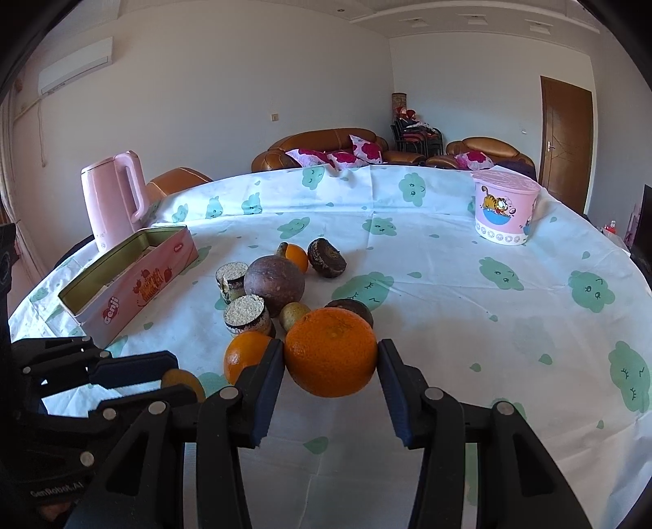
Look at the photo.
Prompt: For point [317, 320] and point [128, 337], whose distance to the camera is larger?
1. point [317, 320]
2. point [128, 337]
Response: 2. point [128, 337]

Prompt: Guess how far point [313, 284] is from the lens.
1. 0.120 m
2. 0.238 m
Response: 2. 0.238 m

Prompt: Tell me the distance from the camera to point [266, 278].
1. 0.275 m
2. 0.183 m
3. 0.618 m
4. 0.412 m
Response: 2. 0.183 m

Prompt: Check which of point [240, 282] and point [375, 116] is farther from the camera.
1. point [375, 116]
2. point [240, 282]
Response: 1. point [375, 116]

Prompt: how far away is point [200, 326] from the camera in this shot
1. 0.201 m
2. 0.088 m
3. 0.133 m
Response: 1. 0.201 m

